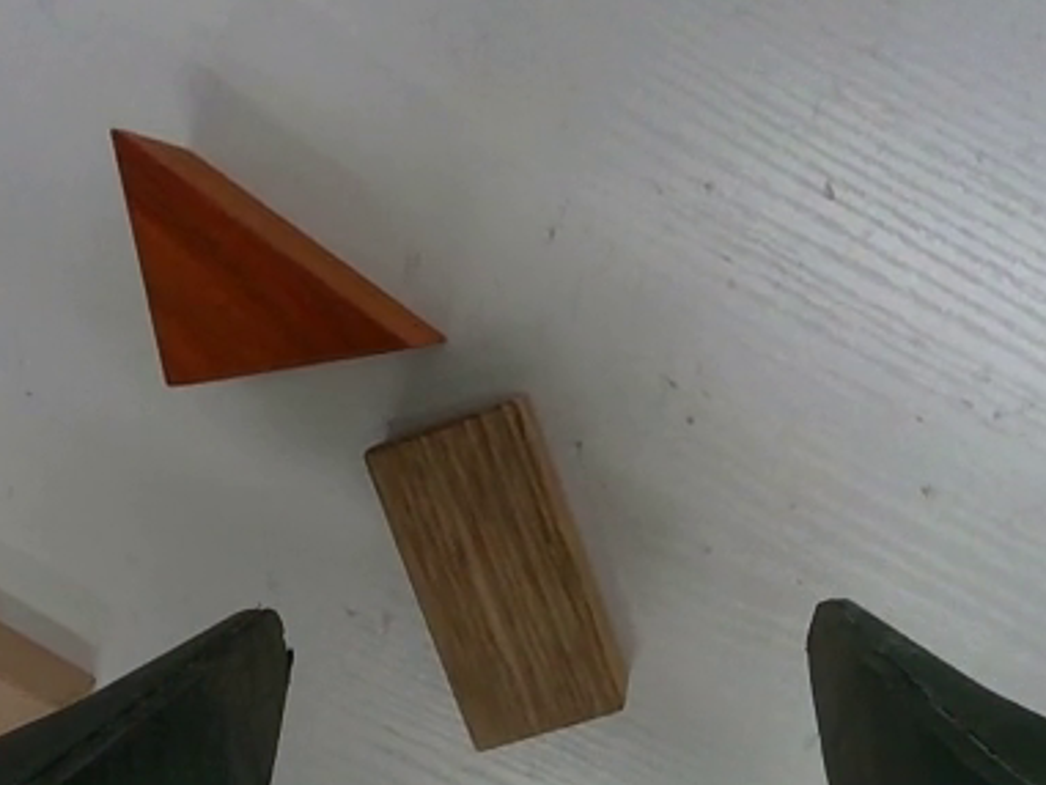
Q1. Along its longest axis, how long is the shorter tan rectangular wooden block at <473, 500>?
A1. The true length of the shorter tan rectangular wooden block at <473, 500>, not its pixel size, is 2.3 inches.

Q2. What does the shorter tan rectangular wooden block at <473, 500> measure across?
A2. The shorter tan rectangular wooden block at <473, 500> is approximately 1.2 inches in width.

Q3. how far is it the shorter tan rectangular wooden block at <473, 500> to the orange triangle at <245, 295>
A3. The vector from the shorter tan rectangular wooden block at <473, 500> to the orange triangle at <245, 295> has a length of 2.0 inches.

